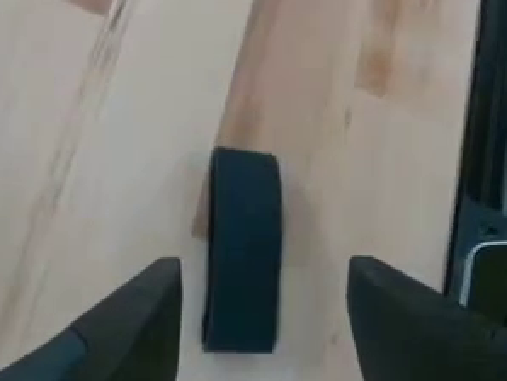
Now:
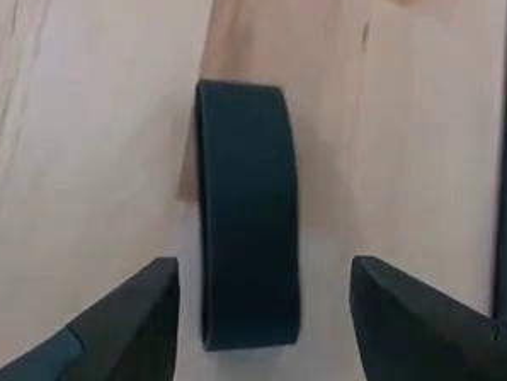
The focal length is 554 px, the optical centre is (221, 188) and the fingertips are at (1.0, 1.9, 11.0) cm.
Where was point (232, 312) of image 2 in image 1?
[226, 323]
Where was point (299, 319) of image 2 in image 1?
[276, 334]
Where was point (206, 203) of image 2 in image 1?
[213, 240]
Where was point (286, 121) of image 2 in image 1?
[278, 182]
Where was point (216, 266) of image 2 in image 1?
[217, 287]
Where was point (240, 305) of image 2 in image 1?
[232, 318]
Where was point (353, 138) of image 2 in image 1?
[330, 200]
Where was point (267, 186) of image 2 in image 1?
[260, 231]
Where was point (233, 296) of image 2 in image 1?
[228, 311]
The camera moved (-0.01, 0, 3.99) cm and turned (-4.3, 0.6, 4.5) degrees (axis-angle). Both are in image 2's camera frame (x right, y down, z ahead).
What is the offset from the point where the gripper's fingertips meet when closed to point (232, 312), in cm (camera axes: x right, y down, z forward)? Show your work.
Match in image 1: (226, 323)
Lens distortion: small
With the camera's turn undone = (226, 323) rotated by (4.3, -0.6, -4.5) degrees = (229, 279)
Parallax in y = 279 - 312 = -33 px
Pixels from centre = 279 - 188 = 91 px
Depth = (focal length × move down - pixels from centre × move ahead) / parallax = (554 × 0 - 91 × 3.99) / (-33) = (0 - 363.09) / (-33) = -363.09 / (-33) = 11.0 cm
Right of the camera = (x - centre x) × depth / focal length = (232 - 221) × 11.0 / 554 = 0.2 cm
Down from the camera = (y - centre y) × depth / focal length = (312 - 188) × 11.0 / 554 = 2.5 cm
From the fingertips = (right, down, depth) - fingertips = (0.2, 2.5, 11.0) - (1.0, 1.9, 11.0) = (-0.8, 0.6, 0.0) cm
Between the fingers? yes
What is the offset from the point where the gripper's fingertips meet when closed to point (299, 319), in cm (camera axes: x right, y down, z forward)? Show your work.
Match in image 1: (276, 334)
Lens distortion: small
With the camera's turn undone = (276, 334) rotated by (4.3, -0.6, -4.5) degrees = (279, 286)
Parallax in y = 286 - 319 = -33 px
Pixels from centre = 286 - 188 = 98 px
Depth = (focal length × move down - pixels from centre × move ahead) / parallax = (554 × 0 - 98 × 3.99) / (-33) = (0 - 391.02) / (-33) = -391.02 / (-33) = 11.8 cm
Right of the camera = (x - centre x) × depth / focal length = (299 - 221) × 11.8 / 554 = 1.7 cm
Down from the camera = (y - centre y) × depth / focal length = (319 - 188) × 11.8 / 554 = 2.8 cm
From the fingertips = (right, down, depth) - fingertips = (1.7, 2.8, 11.8) - (1.0, 1.9, 11.0) = (0.7, 0.9, 0.8) cm
Between the fingers? maybe
